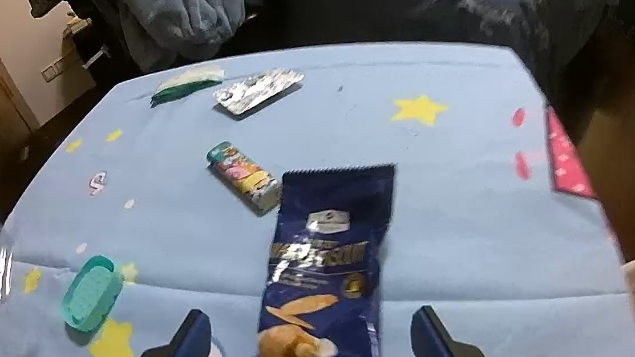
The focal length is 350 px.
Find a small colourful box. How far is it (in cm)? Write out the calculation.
Pixel: (245, 179)
Opposite edges: (232, 190), (256, 163)
Span in the image = sqrt((256 - 232)^2 + (190 - 163)^2) = 36 px
Real span: about 2.5 cm
Distance from the camera = focal length * real span / span in the image = 350 * 2.5 / 36 = 24.3 cm
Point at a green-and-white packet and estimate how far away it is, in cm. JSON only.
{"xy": [186, 81], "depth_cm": 36.6}
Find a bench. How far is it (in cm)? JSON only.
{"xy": [483, 214], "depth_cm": 19.6}
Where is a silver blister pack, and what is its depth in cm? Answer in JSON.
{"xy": [258, 91], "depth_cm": 32.4}
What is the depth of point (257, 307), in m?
0.185
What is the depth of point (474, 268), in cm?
17.5
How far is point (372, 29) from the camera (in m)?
0.587
